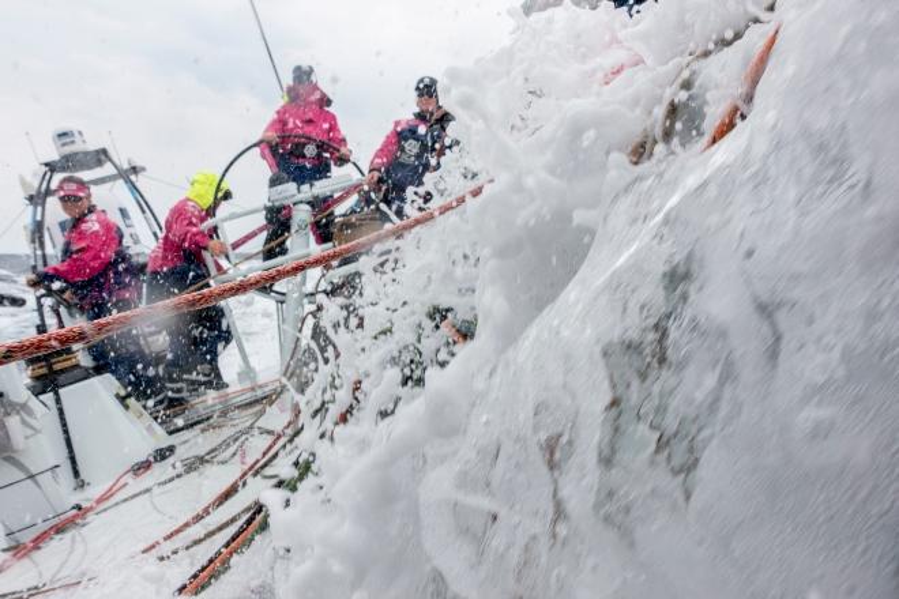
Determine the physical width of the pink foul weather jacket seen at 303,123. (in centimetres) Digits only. 57
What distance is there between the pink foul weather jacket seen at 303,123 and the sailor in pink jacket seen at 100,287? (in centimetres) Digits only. 187
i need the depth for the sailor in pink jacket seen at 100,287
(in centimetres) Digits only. 445
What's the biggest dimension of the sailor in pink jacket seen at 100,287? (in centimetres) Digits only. 166
